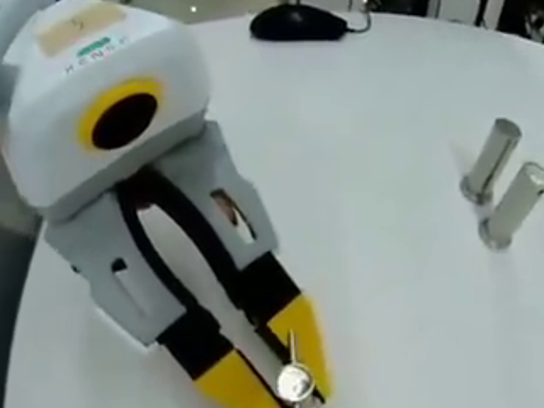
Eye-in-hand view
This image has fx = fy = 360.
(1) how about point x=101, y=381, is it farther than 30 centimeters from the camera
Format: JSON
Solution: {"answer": false}
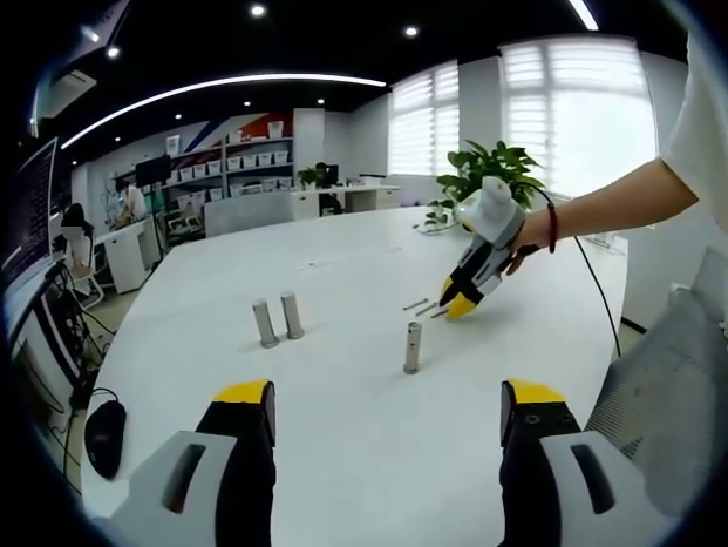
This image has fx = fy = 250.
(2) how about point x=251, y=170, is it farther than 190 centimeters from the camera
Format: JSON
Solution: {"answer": true}
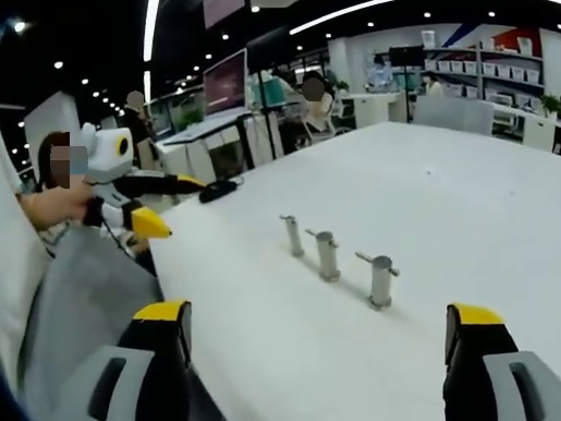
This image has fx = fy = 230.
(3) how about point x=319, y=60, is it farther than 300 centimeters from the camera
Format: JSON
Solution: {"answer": true}
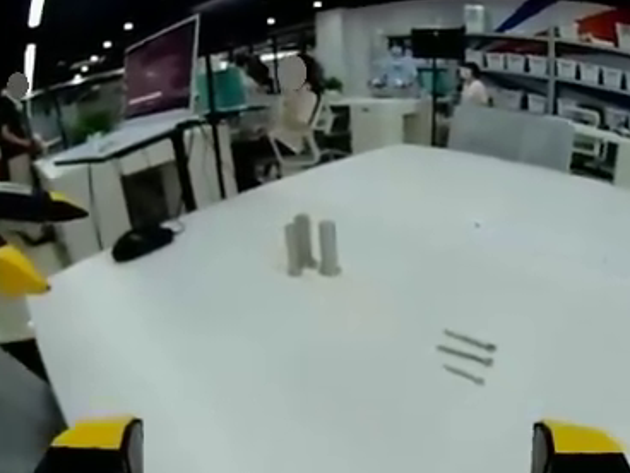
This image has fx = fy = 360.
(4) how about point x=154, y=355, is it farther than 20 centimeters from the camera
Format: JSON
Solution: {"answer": true}
